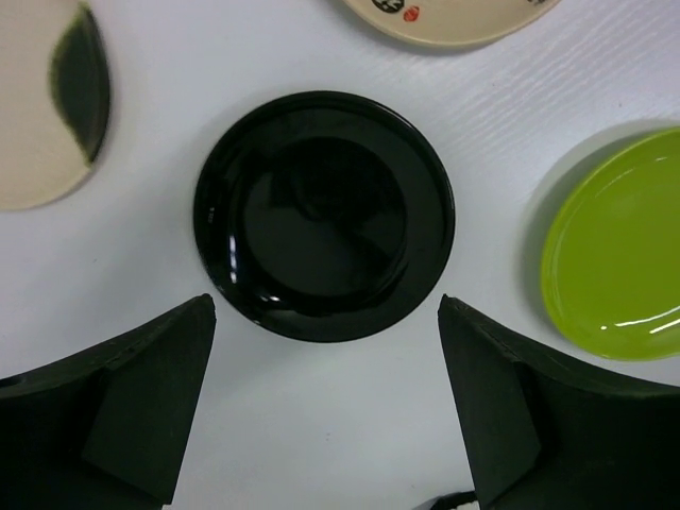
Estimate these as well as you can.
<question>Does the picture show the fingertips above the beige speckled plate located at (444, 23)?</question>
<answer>no</answer>
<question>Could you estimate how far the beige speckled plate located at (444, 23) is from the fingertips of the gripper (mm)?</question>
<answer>158mm</answer>
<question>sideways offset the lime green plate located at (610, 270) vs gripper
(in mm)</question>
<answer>right 177mm</answer>
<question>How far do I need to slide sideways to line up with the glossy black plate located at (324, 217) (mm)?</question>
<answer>left 4mm</answer>
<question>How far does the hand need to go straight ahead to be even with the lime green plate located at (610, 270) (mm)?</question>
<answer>78mm</answer>
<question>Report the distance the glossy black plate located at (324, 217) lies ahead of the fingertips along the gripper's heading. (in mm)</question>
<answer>96mm</answer>
